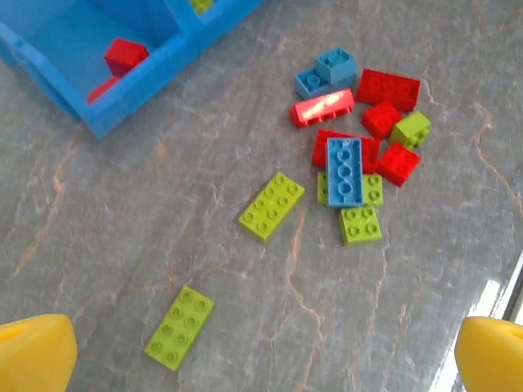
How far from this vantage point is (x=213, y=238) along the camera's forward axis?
0.38 meters

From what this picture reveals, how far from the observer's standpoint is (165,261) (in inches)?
14.47

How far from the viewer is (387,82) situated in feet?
1.39

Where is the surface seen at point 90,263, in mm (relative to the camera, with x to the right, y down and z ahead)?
(-164, 65, 369)

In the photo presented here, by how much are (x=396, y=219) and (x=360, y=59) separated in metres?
0.21

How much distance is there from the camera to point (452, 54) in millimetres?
467

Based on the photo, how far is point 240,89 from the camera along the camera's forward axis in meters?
0.45

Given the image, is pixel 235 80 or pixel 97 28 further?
pixel 97 28

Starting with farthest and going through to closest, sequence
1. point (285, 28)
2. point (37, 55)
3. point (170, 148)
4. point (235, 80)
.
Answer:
point (285, 28), point (235, 80), point (170, 148), point (37, 55)

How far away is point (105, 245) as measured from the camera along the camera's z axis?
0.38 m

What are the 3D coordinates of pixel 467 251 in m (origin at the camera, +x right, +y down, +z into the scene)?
(0.194, 0.052, 0.363)

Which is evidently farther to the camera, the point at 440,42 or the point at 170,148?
the point at 440,42

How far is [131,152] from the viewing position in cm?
42.1

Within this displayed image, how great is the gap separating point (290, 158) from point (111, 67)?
0.24 metres

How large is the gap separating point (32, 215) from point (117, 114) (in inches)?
5.32

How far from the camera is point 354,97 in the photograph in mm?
439

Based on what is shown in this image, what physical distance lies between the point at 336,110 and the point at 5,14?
0.42 m

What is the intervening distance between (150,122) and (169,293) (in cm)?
19.6

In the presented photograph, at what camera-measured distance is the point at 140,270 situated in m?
0.36

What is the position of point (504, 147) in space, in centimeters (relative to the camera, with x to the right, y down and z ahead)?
(25.8, -5.2, 40.9)

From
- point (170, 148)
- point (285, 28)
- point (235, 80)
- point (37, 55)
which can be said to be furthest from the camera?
point (285, 28)

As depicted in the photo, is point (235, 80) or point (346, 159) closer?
point (346, 159)

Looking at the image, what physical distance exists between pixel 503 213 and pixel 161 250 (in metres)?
0.34
